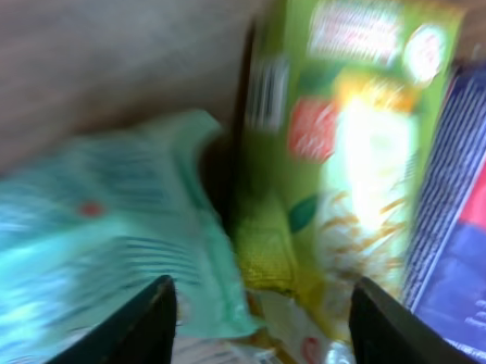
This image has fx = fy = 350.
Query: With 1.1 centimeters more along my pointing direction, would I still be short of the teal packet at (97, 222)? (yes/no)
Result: yes
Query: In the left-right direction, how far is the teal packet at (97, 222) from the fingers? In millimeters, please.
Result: left by 53 millimeters
